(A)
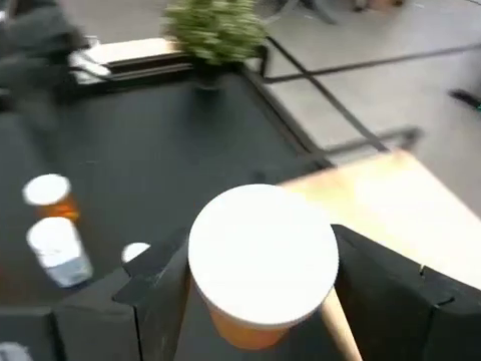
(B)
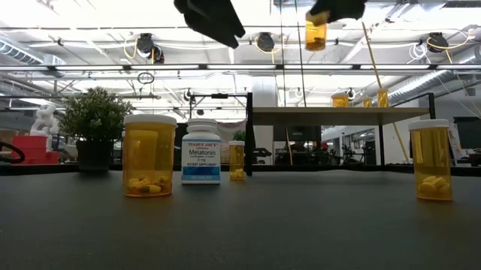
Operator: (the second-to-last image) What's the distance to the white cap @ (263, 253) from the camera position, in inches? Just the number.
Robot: 3.6
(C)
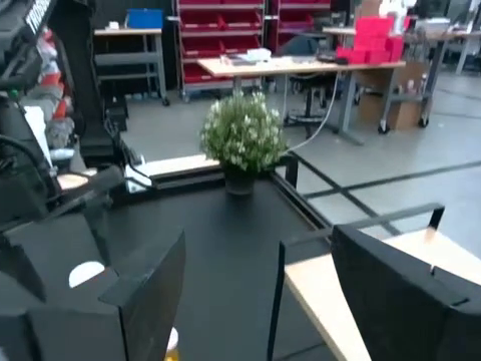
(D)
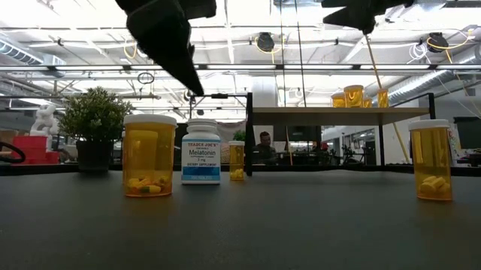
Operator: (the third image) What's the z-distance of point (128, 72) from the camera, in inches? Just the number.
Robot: 171.1
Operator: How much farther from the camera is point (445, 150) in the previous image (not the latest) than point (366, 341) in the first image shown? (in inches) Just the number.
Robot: 120.9
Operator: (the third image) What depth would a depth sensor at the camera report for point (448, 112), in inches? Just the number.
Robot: 163.6
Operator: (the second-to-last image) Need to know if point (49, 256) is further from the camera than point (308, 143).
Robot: No
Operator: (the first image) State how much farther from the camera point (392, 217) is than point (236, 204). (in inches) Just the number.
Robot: 8.3
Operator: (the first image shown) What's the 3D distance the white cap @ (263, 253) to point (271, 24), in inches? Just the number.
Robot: 123.3
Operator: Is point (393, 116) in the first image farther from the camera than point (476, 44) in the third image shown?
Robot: No
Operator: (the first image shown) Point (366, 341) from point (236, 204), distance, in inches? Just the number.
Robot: 2.0
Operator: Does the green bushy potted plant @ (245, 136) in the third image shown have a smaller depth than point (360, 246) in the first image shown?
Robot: No
